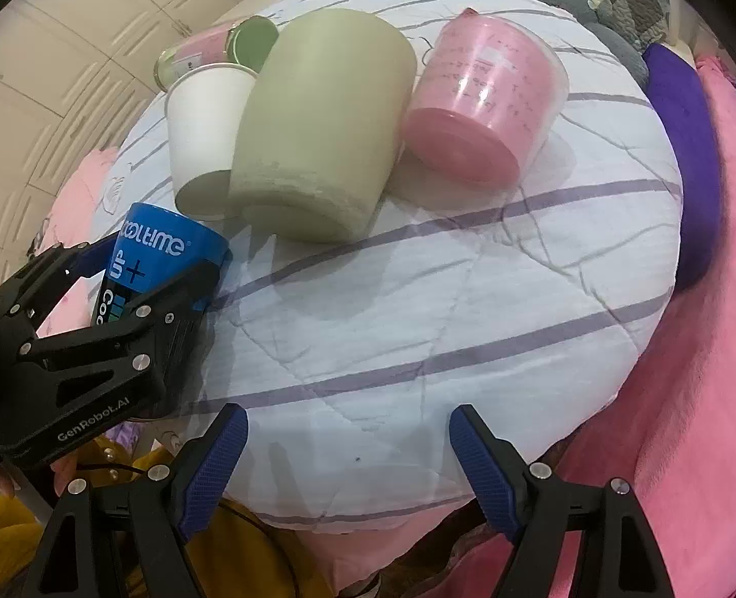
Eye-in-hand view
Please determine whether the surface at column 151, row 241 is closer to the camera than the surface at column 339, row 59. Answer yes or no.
No.
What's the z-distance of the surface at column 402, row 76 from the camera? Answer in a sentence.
Measured from the camera, the surface at column 402, row 76 is 4.5 inches away.
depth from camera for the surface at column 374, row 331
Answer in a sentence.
Relative to the camera, the surface at column 374, row 331 sits at a depth of 5.3 inches.
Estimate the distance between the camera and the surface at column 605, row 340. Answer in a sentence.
From the viewpoint of this photo, the surface at column 605, row 340 is 4.2 inches away.
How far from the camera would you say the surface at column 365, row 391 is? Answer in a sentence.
The estimated depth of the surface at column 365, row 391 from the camera is 5.0 inches.
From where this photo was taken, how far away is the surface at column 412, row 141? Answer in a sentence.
From the lens, the surface at column 412, row 141 is about 4.7 inches away.
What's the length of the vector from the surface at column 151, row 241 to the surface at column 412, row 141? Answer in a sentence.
A string stretched from the surface at column 151, row 241 to the surface at column 412, row 141 would measure 4.9 inches.
